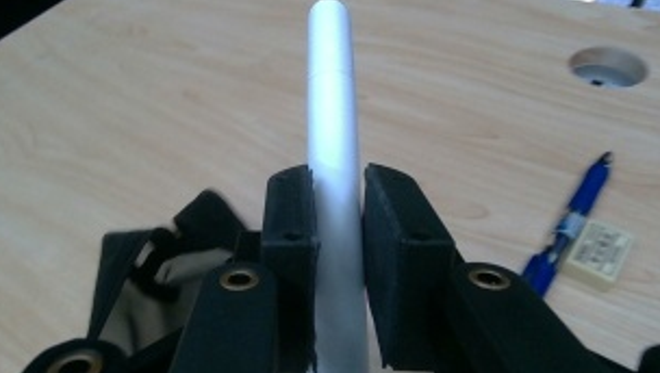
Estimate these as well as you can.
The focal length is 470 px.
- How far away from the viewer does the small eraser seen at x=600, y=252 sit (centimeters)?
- Approx. 24.8 cm.
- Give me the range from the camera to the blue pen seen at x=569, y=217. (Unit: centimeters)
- Approx. 26.6 cm.
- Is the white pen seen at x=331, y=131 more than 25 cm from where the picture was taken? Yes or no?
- No.
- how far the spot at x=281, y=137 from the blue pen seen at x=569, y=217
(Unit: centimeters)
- Approx. 19.0 cm.
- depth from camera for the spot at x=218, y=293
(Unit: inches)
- Approx. 2.7 in.
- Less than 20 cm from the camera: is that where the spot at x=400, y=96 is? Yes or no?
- No.
